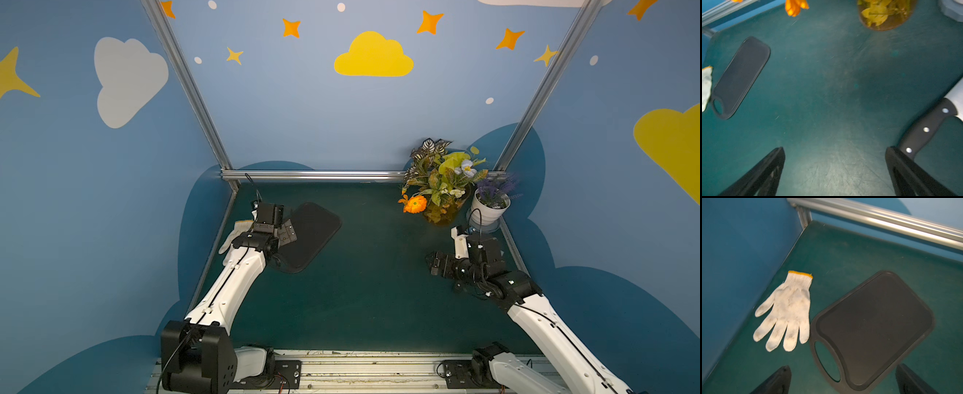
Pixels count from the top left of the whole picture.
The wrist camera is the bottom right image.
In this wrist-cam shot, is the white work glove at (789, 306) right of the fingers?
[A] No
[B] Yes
A
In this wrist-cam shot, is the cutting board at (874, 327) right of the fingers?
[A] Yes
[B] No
A
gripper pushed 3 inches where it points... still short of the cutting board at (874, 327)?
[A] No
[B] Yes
B
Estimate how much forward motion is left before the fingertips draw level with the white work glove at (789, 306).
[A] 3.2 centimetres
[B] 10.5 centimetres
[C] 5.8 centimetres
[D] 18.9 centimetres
D
